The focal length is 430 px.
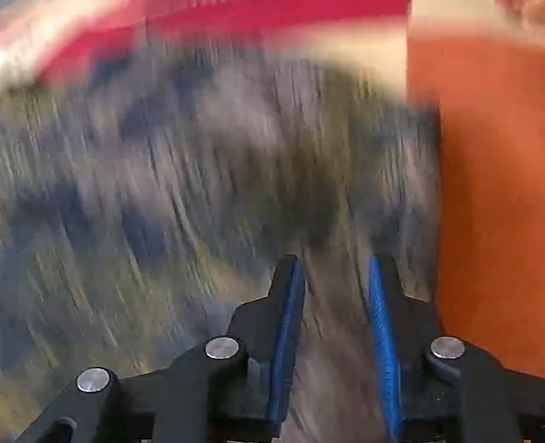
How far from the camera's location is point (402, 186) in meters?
0.176

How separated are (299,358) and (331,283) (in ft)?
0.101

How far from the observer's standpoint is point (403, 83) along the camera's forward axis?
0.204 metres

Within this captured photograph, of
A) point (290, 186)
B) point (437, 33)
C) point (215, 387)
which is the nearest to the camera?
point (215, 387)

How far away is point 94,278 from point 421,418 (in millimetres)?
166

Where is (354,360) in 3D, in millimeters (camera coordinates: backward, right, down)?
(-144, 27, 50)

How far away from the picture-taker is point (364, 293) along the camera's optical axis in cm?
15.5

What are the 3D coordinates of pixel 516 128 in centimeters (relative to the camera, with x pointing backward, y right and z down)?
(-17.9, 11.8, -4.3)

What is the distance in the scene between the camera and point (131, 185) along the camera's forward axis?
0.204m

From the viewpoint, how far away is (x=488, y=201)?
17.1 cm

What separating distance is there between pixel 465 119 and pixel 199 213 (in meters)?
0.133

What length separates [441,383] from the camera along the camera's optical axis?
73 millimetres

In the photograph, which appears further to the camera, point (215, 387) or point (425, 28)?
point (425, 28)

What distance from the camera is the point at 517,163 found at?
0.173 meters

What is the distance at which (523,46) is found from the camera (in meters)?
0.201

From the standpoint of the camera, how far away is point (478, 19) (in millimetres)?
239

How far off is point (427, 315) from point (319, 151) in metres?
0.108

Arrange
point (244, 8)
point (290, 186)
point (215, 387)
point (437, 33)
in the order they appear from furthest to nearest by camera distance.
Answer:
point (244, 8)
point (437, 33)
point (290, 186)
point (215, 387)

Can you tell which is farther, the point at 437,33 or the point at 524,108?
the point at 437,33

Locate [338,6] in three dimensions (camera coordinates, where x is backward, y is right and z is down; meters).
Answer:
(-0.269, 0.043, -0.150)

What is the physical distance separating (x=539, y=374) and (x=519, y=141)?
0.360 ft

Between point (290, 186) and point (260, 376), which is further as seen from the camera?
point (290, 186)

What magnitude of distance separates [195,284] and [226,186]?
0.044 m
